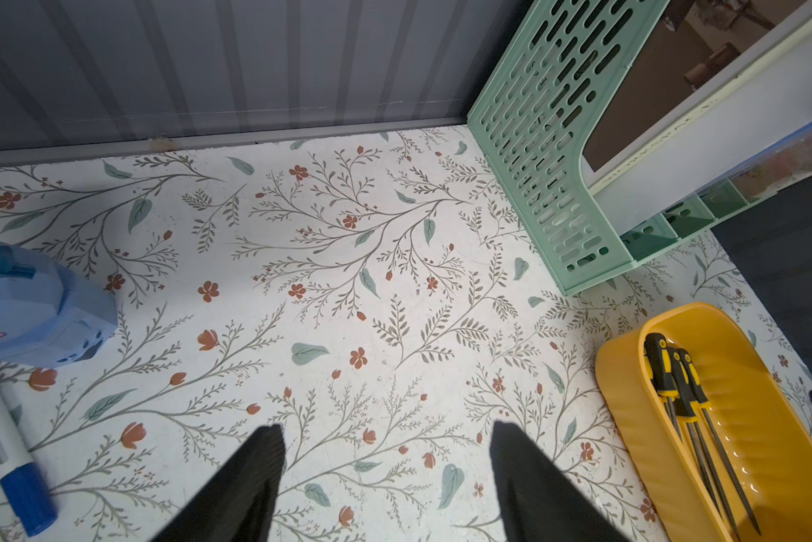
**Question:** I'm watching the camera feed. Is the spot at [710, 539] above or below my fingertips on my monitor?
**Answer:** Below.

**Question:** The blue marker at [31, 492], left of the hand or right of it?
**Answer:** Left.

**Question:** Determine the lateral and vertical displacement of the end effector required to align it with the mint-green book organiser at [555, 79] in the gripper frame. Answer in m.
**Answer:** Right 0.172 m, up 0.100 m.

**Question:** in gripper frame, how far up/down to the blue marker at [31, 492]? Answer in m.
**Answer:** Down 0.114 m.

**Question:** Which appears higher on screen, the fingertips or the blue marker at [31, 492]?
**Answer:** The fingertips.

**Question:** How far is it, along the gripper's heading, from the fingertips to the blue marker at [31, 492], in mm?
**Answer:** 48 mm.

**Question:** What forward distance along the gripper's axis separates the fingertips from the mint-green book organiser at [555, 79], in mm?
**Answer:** 291 mm.

